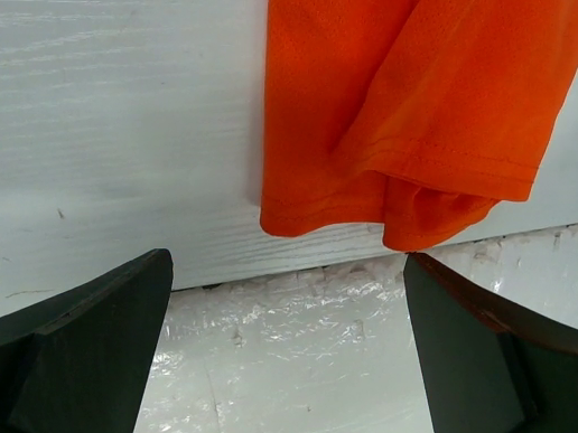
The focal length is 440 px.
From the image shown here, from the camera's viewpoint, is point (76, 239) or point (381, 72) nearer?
point (381, 72)

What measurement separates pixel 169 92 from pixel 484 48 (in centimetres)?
11.1

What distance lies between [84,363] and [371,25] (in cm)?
12.9

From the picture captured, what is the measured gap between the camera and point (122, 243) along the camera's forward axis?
0.550 ft

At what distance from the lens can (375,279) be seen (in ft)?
0.709

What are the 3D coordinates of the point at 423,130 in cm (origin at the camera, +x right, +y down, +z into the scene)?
(5.1, -3.3, 16.4)

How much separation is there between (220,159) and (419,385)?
19.6 centimetres

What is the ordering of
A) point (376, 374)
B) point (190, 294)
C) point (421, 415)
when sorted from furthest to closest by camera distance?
point (421, 415)
point (376, 374)
point (190, 294)

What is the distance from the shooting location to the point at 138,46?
138mm

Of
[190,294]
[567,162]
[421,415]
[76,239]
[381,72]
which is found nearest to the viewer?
[381,72]

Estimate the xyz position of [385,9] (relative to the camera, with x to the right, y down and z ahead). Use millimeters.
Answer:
(32, -69, 144)

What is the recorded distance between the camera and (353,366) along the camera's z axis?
0.794ft

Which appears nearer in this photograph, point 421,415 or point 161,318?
point 161,318

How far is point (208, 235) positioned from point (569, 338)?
0.432ft

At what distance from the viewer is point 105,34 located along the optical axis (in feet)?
0.437

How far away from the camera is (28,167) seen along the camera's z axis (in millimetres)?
145

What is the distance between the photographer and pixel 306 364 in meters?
0.230

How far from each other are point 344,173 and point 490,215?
4.11 inches

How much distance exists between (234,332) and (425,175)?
111 millimetres

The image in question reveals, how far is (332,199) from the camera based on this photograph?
6.84 inches

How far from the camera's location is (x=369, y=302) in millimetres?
222

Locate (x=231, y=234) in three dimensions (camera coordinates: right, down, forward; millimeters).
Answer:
(-23, 7, 180)

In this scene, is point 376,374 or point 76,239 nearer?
point 76,239
